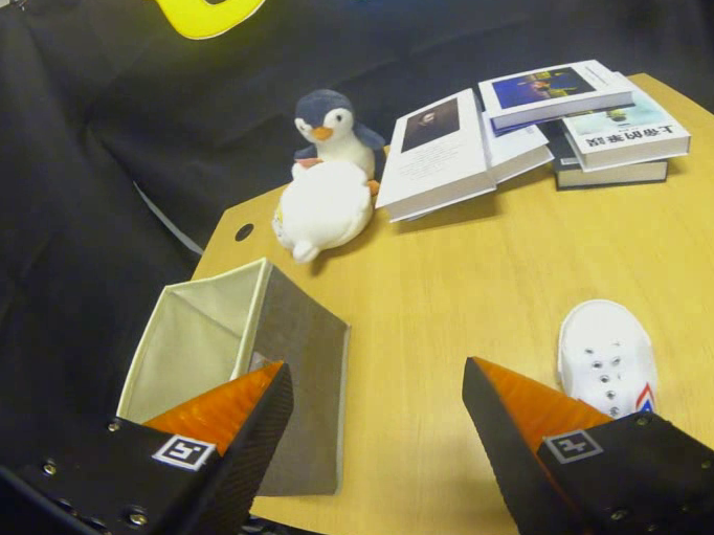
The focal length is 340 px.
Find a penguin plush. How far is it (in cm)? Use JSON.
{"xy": [340, 138], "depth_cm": 56.9}
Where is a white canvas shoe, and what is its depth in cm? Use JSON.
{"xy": [605, 355], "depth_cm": 22.5}
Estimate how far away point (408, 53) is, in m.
0.651
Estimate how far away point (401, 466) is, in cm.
27.5
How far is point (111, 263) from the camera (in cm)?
79.8
